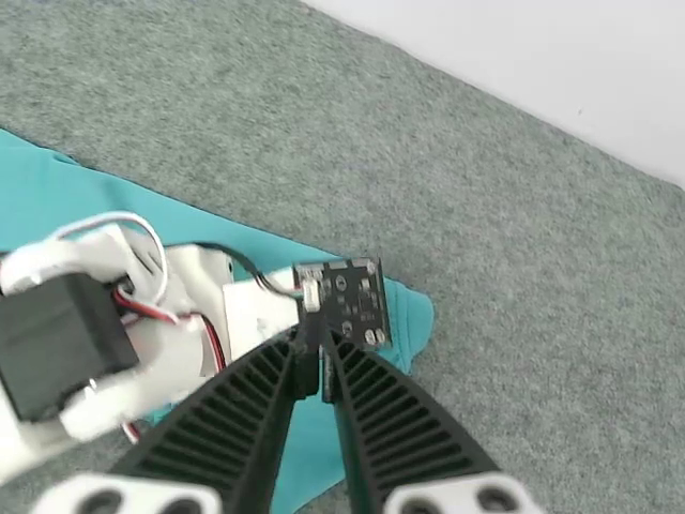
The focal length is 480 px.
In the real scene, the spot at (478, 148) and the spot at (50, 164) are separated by 35.1 centimetres, point to point.
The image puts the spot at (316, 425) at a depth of 32.4 centimetres.
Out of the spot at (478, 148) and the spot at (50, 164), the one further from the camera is the spot at (478, 148).
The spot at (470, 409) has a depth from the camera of 37.1 centimetres.
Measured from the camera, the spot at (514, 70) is 46.0 centimetres away.
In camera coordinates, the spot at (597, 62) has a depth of 43.5 centimetres.
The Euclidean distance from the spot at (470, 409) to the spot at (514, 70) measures 31.4 centimetres.
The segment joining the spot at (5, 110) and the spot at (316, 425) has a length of 29.0 centimetres.
